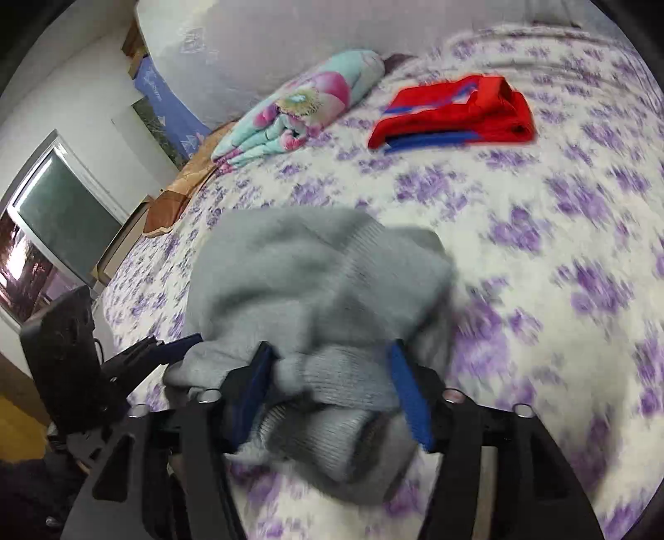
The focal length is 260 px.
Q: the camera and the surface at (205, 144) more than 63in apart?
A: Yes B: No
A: B
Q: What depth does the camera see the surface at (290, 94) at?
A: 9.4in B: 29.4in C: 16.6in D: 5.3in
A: C
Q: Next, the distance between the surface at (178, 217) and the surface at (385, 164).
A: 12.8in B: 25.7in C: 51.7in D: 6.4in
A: B
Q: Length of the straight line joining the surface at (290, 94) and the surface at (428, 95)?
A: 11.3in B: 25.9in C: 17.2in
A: A
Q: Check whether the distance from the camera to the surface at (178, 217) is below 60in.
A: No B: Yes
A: B
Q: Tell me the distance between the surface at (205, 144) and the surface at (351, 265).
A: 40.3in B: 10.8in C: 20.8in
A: A
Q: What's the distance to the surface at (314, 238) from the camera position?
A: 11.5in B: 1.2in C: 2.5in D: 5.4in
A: D
